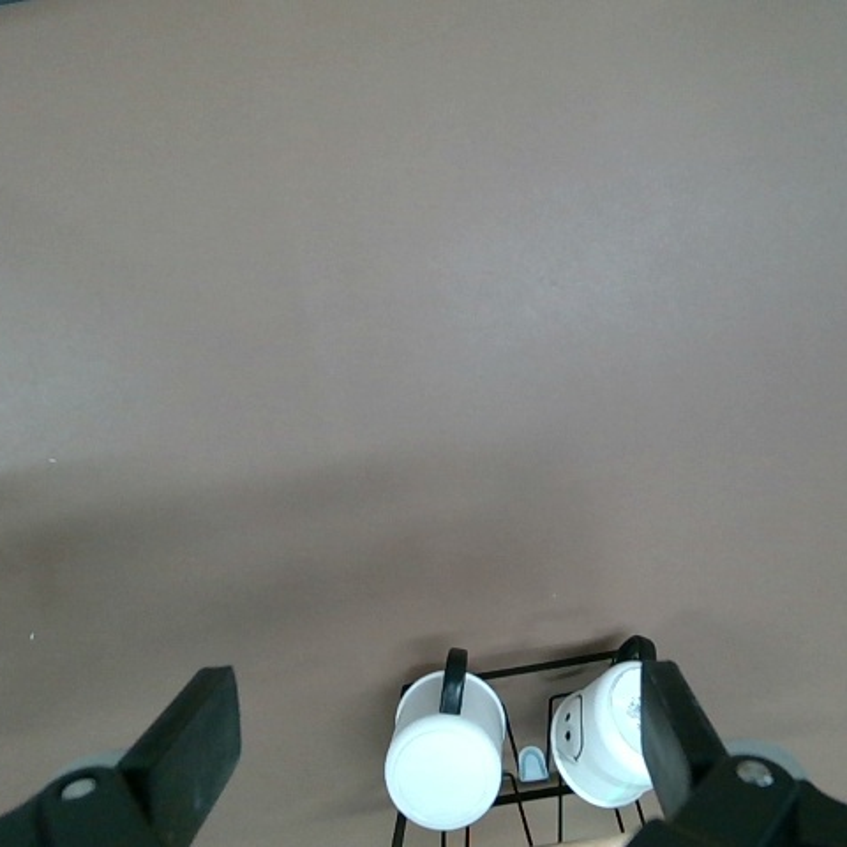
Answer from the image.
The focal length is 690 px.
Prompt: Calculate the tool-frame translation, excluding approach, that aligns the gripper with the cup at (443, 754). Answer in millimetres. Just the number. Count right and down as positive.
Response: [-18, 225]

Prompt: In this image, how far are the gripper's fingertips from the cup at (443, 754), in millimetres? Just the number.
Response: 393

